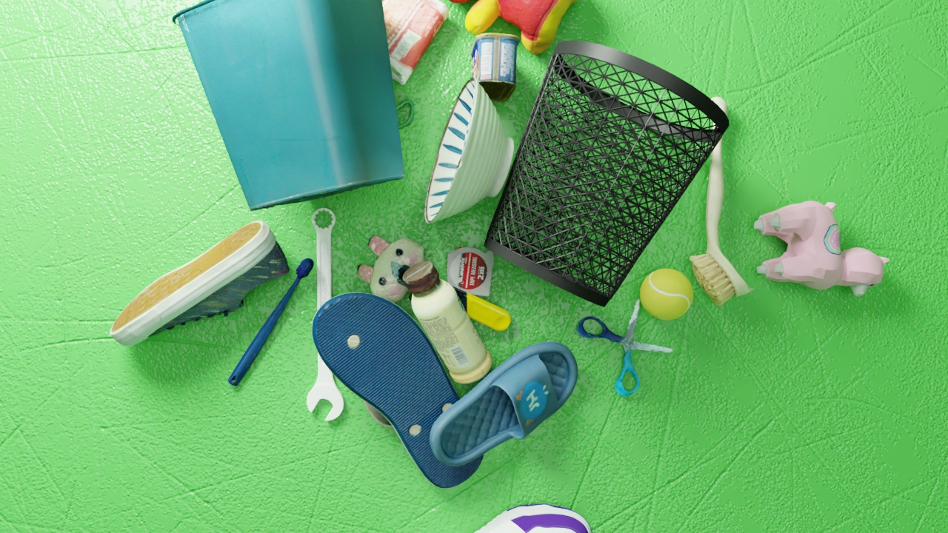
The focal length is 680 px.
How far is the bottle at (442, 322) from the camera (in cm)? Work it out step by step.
Opposite edges: (413, 265), (477, 380)
True span across the view ≈ 16.1 cm
Span in pixels = √((477 - 413)² + (380 - 265)²) = 132 px
Distance = focal length · true span / span in pixels = 680 · 16.1 / 132 = 82.9 cm
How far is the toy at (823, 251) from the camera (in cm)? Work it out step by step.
Opposite edges: (760, 264), (880, 282)
True span across the view ≈ 15.6 cm
Span in pixels = √((880 - 760)² + (282 - 264)²) = 121 px
Distance = focal length · true span / span in pixels = 680 · 15.6 / 121 = 87.7 cm
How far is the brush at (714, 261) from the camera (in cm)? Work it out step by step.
Opposite edges: (712, 97), (737, 296)
True span across the view ≈ 25.9 cm
Span in pixels = √((737 - 712)² + (296 - 97)²) = 201 px
Distance = focal length · true span / span in pixels = 680 · 25.9 / 201 = 87.6 cm
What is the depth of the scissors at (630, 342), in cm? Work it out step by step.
Opposite edges: (586, 316), (634, 392)
True span across the view ≈ 11.8 cm
Span in pixels = √((634 - 586)² + (392 - 316)²) = 90 px
Distance = focal length · true span / span in pixels = 680 · 11.8 / 90 = 89.2 cm
